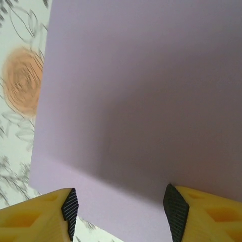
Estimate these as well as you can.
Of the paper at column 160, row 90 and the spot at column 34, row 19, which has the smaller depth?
The paper at column 160, row 90.
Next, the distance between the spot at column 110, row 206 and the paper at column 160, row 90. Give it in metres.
0.066 meters.
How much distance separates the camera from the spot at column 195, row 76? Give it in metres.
0.078 meters.
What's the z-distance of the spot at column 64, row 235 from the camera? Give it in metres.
0.074 meters.
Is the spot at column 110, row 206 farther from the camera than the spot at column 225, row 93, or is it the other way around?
The spot at column 110, row 206.
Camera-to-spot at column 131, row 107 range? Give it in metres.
0.092 meters.
